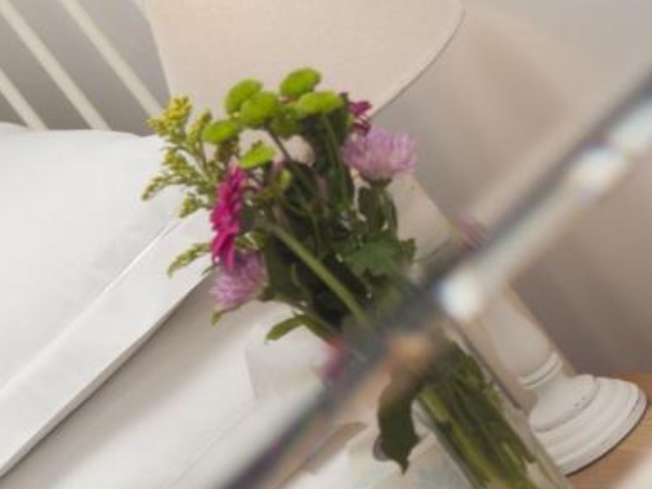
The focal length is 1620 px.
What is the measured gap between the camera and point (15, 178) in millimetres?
1035

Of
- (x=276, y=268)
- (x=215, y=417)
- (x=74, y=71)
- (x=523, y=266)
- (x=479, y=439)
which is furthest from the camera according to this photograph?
(x=74, y=71)

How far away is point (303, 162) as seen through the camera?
2.43ft

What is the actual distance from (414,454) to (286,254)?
27cm

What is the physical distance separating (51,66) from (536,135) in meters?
1.08

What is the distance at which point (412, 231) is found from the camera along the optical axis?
0.62m

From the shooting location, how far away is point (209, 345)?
0.93 m

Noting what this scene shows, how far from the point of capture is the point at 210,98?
930 mm

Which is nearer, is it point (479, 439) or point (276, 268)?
point (479, 439)

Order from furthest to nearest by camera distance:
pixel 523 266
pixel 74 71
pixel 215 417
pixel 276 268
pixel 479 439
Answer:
pixel 74 71 → pixel 215 417 → pixel 276 268 → pixel 479 439 → pixel 523 266

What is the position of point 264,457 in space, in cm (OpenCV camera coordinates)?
(-1, 3, 26)

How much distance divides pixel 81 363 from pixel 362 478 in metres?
0.58

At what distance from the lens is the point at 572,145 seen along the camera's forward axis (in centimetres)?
27

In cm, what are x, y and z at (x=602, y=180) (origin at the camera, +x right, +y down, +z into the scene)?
(4, -1, 27)

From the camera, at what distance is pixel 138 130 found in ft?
4.40

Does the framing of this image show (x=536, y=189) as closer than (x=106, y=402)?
Yes

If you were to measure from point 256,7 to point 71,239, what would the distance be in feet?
0.61

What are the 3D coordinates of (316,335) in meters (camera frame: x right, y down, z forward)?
(0.00, 0.04, 0.69)

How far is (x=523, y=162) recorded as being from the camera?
0.91 ft

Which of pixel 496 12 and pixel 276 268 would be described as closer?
pixel 276 268

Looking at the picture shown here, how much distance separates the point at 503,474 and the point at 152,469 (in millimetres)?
397

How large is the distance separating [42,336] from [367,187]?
1.00 feet

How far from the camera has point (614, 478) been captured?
0.30 meters
